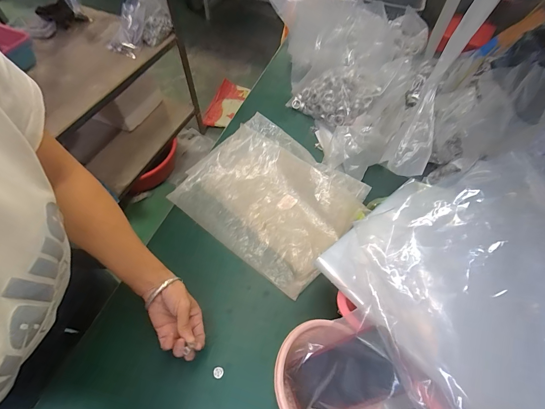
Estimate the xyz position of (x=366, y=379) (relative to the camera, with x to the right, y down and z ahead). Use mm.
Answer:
(120, 222, 367)

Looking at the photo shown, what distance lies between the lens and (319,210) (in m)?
0.609

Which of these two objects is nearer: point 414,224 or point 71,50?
point 414,224

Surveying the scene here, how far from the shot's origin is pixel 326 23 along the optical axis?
30.46 inches

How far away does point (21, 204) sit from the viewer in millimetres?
227

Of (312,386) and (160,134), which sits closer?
(312,386)

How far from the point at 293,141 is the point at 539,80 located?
446mm

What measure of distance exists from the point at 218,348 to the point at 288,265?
18.7 centimetres

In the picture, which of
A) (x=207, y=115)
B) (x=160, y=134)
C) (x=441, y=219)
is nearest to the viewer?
(x=441, y=219)

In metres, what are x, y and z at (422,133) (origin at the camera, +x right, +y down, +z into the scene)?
(0.174, -0.083, 0.335)

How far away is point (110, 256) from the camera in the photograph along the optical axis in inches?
15.96

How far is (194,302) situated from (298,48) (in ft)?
2.413

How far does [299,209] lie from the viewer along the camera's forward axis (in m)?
0.620

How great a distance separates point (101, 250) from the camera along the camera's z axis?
0.400 meters

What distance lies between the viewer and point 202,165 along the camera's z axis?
0.654 meters

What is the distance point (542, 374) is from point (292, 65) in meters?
0.829

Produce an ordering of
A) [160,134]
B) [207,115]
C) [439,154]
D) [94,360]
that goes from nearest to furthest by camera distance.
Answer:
[94,360] < [439,154] < [160,134] < [207,115]

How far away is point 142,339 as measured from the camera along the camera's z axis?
491mm

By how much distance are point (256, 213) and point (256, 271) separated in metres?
0.123

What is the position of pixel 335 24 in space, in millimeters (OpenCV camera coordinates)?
(169, -480, 771)

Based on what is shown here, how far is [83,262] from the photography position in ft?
1.537

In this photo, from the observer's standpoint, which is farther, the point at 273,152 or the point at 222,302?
the point at 273,152

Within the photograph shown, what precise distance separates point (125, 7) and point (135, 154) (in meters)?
0.649
